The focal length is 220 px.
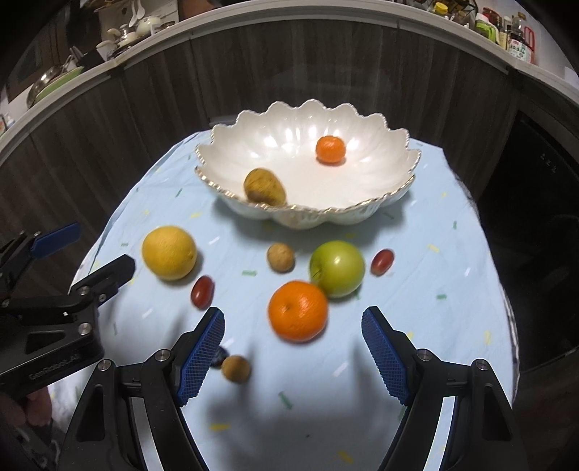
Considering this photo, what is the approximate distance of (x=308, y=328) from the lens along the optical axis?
14.9 centimetres

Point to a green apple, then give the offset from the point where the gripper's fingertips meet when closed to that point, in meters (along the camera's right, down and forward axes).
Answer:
[337,268], offset (0.033, -0.023, 0.039)

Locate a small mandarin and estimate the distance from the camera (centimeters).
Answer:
(329, 148), 28.6 centimeters

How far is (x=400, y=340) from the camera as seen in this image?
0.265ft

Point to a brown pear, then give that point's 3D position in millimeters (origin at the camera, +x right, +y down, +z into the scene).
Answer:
(263, 187), at (-28, -61, 214)

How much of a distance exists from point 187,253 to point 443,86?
0.698m

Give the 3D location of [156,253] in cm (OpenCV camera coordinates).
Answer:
(-12.5, 0.3, 17.8)

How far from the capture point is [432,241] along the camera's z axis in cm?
22.0

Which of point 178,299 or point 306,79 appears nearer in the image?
point 178,299

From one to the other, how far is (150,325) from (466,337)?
0.305m

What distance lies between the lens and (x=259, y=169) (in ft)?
0.789

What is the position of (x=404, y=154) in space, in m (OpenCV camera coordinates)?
(0.143, -0.121, 0.242)

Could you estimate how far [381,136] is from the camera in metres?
0.285

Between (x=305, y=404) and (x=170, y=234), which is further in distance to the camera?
(x=170, y=234)

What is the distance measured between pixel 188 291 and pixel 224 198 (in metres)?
0.097

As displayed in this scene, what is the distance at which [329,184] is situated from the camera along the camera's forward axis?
0.282 metres

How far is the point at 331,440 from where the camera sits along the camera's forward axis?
11.9 cm

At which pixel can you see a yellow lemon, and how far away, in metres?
(169,252), 0.180 metres

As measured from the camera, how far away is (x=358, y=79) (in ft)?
1.481

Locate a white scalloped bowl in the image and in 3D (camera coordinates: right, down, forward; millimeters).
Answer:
(224,155), at (-97, -134, 289)

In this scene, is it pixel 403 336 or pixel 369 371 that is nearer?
pixel 403 336

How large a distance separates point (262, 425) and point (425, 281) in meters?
0.194

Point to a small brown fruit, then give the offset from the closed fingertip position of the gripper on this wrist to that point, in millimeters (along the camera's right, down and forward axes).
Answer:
(280, 257), offset (-12, -30, 72)
